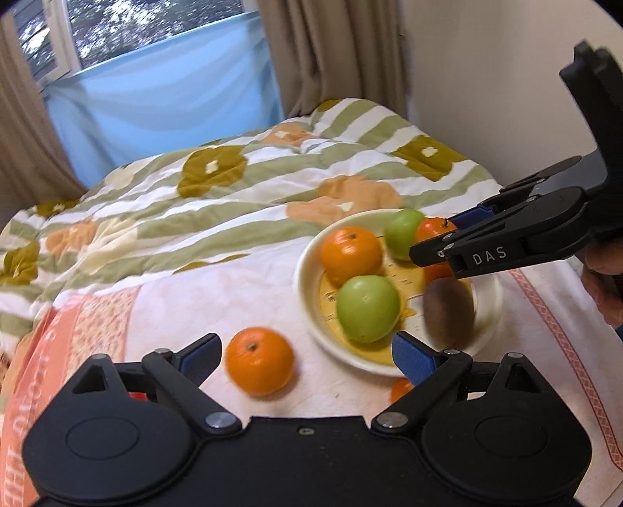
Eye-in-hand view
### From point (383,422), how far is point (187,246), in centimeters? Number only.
69.6

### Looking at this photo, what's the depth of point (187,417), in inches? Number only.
2.5

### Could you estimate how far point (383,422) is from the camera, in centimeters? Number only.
6.0

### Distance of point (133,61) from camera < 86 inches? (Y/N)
Y.

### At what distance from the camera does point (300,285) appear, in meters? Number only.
0.265

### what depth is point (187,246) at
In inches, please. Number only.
26.5

